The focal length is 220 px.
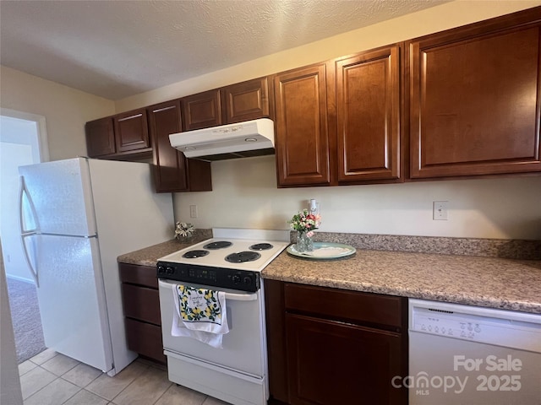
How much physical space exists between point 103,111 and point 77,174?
1.34 metres

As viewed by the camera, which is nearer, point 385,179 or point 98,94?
point 385,179

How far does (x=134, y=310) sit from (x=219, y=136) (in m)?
1.49

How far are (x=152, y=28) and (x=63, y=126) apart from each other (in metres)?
1.45

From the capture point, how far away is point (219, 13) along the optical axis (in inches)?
53.4

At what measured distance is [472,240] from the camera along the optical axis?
4.53 feet

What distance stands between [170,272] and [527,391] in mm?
1797

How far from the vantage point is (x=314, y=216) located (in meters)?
1.56

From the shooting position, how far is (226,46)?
1.68 meters

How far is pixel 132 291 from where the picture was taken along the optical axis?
173 cm

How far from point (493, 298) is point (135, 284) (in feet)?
6.91

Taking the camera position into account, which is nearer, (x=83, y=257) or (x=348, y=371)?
(x=348, y=371)

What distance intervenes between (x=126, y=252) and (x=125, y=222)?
0.24 metres

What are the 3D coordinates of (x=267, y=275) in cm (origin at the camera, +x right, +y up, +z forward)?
(-2, -41, 127)

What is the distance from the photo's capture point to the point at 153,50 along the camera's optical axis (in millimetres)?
1674

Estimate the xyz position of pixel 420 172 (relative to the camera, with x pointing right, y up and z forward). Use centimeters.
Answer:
(82, 16, 123)

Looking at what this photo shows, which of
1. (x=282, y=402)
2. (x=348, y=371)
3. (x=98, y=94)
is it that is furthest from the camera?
(x=98, y=94)

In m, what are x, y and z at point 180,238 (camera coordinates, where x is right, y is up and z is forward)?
(-0.88, -0.35, 2.18)

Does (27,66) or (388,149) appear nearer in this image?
(388,149)

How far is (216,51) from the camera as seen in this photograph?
68.0 inches

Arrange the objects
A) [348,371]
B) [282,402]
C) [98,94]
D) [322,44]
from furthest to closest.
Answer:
[98,94] → [322,44] → [282,402] → [348,371]

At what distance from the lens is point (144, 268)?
5.40 feet

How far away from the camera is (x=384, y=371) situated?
42.7 inches
